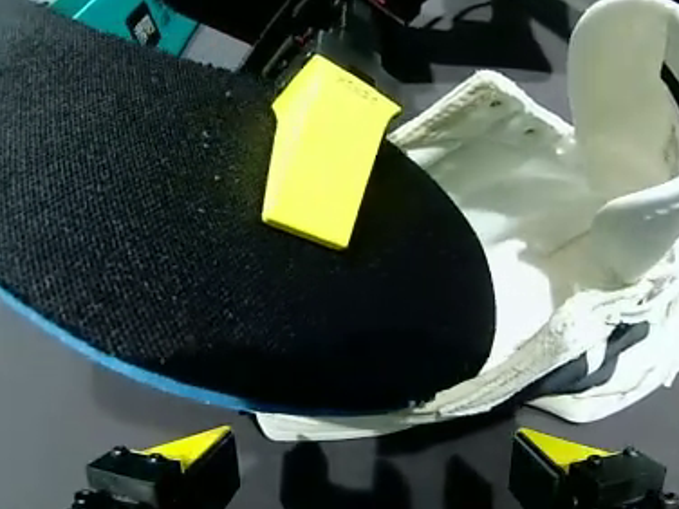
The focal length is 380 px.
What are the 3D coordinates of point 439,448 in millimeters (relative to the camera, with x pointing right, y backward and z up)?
(46, -158, -91)

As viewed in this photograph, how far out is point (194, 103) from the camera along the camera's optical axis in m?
0.076

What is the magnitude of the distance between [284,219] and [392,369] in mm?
42

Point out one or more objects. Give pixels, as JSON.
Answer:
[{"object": "tongue", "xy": [649, 101]}]

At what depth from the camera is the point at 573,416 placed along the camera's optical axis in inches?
5.58

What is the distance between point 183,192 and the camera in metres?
0.068

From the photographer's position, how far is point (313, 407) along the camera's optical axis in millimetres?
71

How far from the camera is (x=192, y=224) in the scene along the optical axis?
0.220ft

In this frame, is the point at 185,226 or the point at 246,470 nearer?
the point at 185,226

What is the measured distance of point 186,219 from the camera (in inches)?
2.63

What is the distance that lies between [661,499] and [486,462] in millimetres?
113

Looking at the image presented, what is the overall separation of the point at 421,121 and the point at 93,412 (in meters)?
0.249

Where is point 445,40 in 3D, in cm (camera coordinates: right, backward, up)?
(9.5, -32.4, 21.4)

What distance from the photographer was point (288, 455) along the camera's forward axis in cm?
16.9

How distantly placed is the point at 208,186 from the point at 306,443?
0.144 metres

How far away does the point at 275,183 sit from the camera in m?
0.078

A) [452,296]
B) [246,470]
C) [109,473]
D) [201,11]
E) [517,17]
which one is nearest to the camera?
[109,473]

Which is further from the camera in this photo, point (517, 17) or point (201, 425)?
point (517, 17)
